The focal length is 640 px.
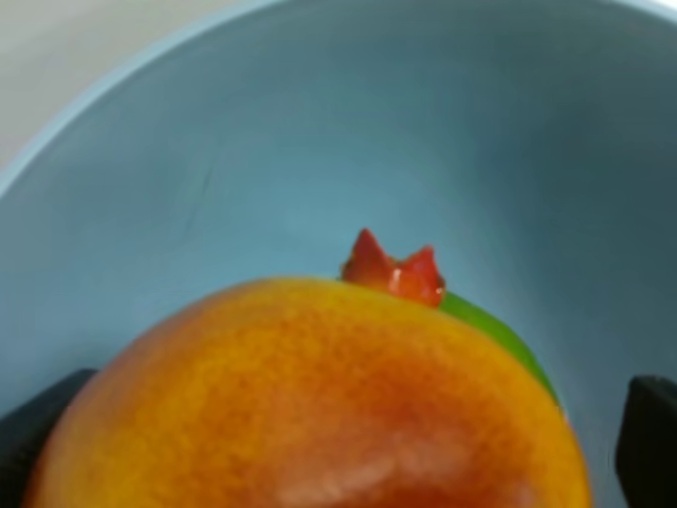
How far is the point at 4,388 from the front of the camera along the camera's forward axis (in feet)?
0.457

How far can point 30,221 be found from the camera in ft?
0.422

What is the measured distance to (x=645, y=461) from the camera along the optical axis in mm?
115

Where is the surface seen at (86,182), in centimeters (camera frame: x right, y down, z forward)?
(-5.6, -1.6, 13.9)

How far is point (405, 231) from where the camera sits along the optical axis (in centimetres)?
18.9

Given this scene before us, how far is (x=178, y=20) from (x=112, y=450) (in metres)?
0.148

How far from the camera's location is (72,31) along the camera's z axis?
0.174m

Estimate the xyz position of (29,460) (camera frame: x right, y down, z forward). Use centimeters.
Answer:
(-4.6, 3.0, 9.5)

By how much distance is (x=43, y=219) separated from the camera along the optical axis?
0.433 ft

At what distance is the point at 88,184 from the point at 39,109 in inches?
2.43

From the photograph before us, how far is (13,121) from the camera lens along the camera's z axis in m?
0.184

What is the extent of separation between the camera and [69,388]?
4.37 inches

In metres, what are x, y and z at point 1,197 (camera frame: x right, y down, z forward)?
(-0.063, -0.011, 0.119)

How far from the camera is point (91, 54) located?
0.184 m
